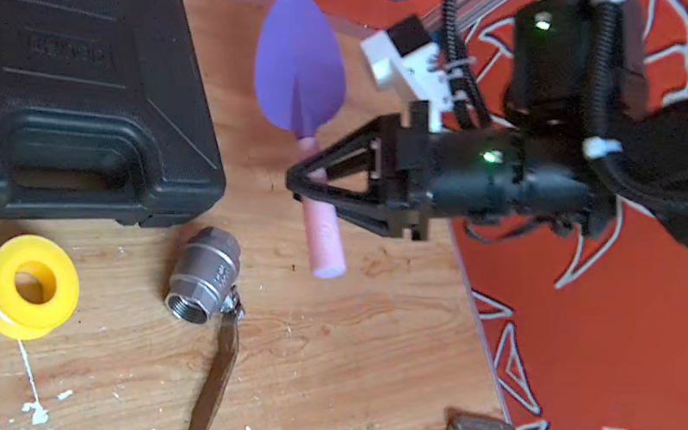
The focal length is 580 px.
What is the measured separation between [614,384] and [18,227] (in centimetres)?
66.4

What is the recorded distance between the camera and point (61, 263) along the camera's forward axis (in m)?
0.341

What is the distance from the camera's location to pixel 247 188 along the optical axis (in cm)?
53.1

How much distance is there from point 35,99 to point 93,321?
0.142 meters

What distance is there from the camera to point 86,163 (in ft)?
1.235

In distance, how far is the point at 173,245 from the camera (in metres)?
0.444

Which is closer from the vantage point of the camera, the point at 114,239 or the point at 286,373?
the point at 114,239

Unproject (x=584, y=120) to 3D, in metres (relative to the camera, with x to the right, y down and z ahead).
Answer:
(0.145, -0.053, 0.426)

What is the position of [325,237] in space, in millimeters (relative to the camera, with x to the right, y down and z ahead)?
(-18, 18, 464)

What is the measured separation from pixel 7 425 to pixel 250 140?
0.331 meters

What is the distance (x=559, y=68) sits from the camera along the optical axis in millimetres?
434

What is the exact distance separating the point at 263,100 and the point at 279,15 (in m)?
0.066

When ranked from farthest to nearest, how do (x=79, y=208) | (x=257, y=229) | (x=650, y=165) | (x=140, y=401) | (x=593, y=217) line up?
(x=257, y=229), (x=593, y=217), (x=650, y=165), (x=140, y=401), (x=79, y=208)

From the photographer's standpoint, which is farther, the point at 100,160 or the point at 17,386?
the point at 100,160

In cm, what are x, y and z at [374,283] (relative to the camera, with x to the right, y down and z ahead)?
(2.6, 6.8, 62.1)

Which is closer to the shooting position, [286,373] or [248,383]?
[248,383]

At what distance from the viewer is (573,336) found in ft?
2.510

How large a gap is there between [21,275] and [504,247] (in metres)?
0.631

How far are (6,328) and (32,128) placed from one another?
0.381 ft

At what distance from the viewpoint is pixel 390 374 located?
590mm

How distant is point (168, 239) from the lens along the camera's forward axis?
44.2 centimetres

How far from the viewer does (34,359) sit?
0.328 metres

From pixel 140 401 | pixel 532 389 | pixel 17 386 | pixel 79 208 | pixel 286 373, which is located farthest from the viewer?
pixel 532 389
